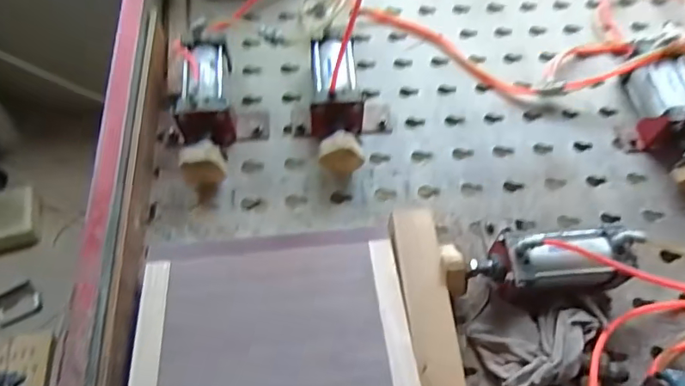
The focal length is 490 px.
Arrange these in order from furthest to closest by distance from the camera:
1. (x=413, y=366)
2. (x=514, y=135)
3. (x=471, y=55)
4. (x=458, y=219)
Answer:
(x=471, y=55)
(x=514, y=135)
(x=458, y=219)
(x=413, y=366)

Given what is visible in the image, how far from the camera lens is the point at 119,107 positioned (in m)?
0.928

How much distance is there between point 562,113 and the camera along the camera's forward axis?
1097mm

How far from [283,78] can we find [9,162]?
134.6 cm

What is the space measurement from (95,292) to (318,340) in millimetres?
347

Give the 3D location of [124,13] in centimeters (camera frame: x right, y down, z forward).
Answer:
(-44.7, -36.7, 103.1)

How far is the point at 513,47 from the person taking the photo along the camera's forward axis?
118.6 cm

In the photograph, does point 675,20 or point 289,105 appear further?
point 675,20

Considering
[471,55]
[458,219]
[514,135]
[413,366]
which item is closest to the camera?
[413,366]

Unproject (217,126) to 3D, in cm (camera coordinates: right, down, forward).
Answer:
(-24.3, -12.8, 97.0)

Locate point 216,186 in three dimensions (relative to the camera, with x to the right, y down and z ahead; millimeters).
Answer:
(-248, -11, 970)

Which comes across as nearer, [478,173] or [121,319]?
[121,319]

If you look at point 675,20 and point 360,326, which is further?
point 675,20

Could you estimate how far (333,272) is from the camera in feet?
2.480

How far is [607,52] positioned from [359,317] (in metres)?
0.912

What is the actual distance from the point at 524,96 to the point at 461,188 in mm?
301

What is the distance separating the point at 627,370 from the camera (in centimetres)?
79.2

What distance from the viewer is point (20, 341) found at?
741 millimetres

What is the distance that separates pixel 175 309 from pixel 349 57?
612 millimetres

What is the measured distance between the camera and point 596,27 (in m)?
1.220

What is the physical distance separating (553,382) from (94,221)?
780 mm

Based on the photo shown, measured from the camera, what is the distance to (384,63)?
45.39 inches

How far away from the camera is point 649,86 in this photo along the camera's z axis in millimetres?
1036
